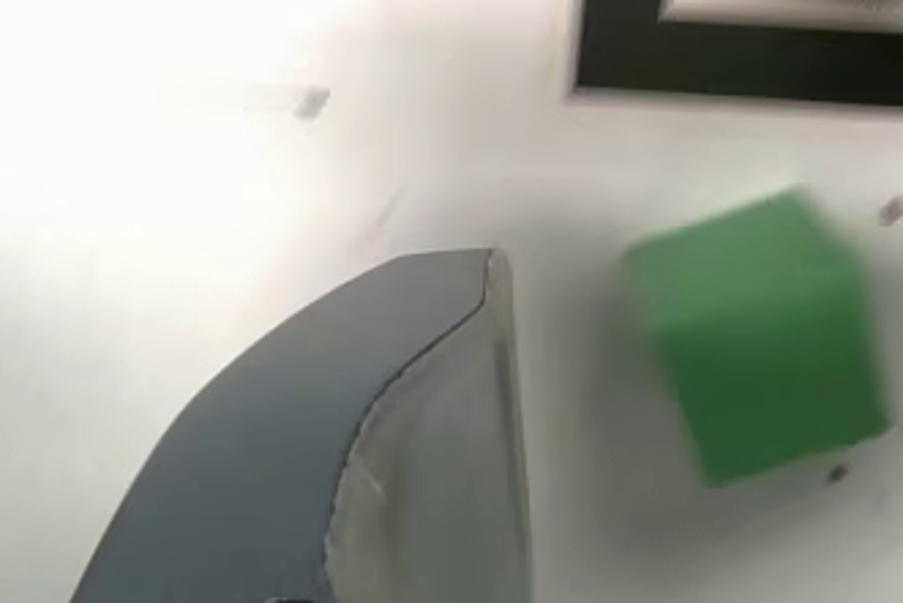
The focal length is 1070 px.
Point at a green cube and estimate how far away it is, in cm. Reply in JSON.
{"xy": [751, 296], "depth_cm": 20.4}
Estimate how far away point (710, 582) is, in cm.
28.4
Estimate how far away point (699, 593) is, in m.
0.285
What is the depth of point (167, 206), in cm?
23.0
